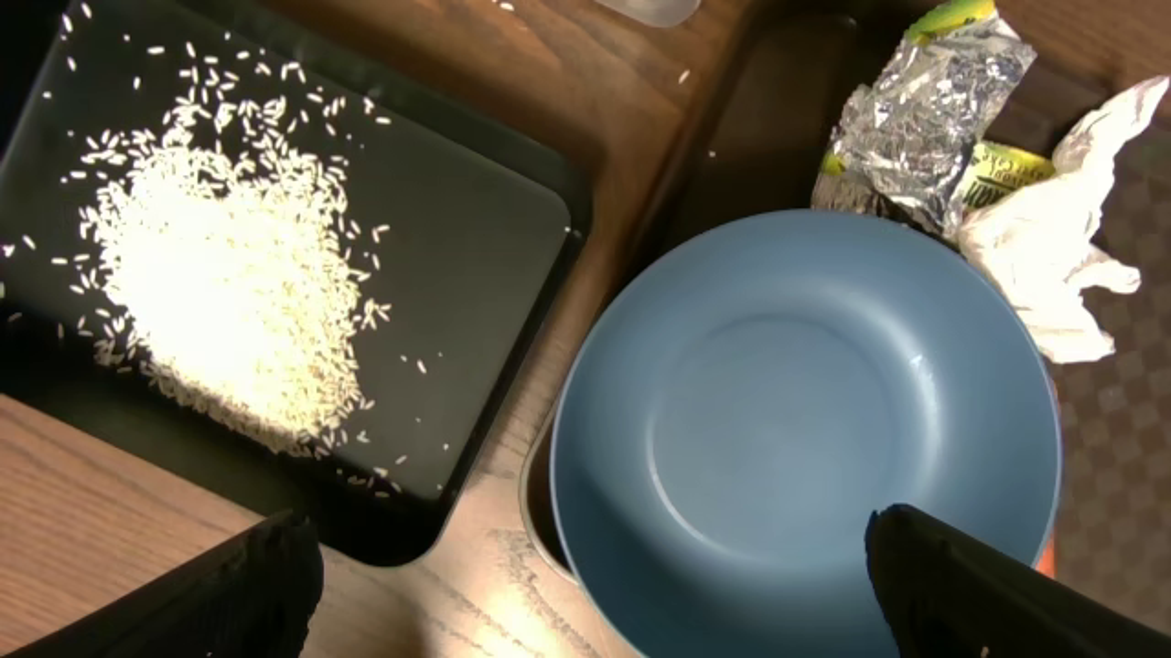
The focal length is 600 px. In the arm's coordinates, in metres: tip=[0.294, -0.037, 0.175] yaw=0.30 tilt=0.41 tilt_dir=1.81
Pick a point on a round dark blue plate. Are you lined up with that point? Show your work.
Round dark blue plate: pixel (807, 386)
Going straight down, the gripper lands at: (577, 400)
Error right in the image: about 0.108 m
Error up in the image: about 0.001 m
Image right, in the arm's axes = (cos(yaw), sin(yaw)) = (cos(0.30), sin(0.30)) = (0.955, 0.296)
Image up, in the arm's axes = (-sin(yaw), cos(yaw)) = (-0.296, 0.955)
Move = error right * image right + error up * image up = 0.108 * (0.955, 0.296) + 0.001 * (-0.296, 0.955) = (0.103, 0.033) m
New position = tip + move = (0.294, -0.037) + (0.103, 0.033) = (0.397, -0.004) m
Distance to move = sqrt(0.103^2 + 0.033^2) = 0.108 m
Lined up (within 0.02 m)? 0.108 >= 0.02, so no
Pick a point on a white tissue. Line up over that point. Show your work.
White tissue: pixel (1021, 236)
Going straight down, the gripper lands at: (577, 400)
Error right in the image: about 0.184 m
Error up in the image: about 0.069 m
Image right, in the arm's axes = (cos(yaw), sin(yaw)) = (cos(0.30), sin(0.30)) = (0.955, 0.296)
Image up, in the arm's axes = (-sin(yaw), cos(yaw)) = (-0.296, 0.955)
Move = error right * image right + error up * image up = 0.184 * (0.955, 0.296) + 0.069 * (-0.296, 0.955) = (0.155, 0.120) m
New position = tip + move = (0.294, -0.037) + (0.155, 0.120) = (0.449, 0.083) m
Distance to move = sqrt(0.155^2 + 0.120^2) = 0.196 m
Lined up before the move (within 0.02 m)? 0.196 >= 0.02, so no
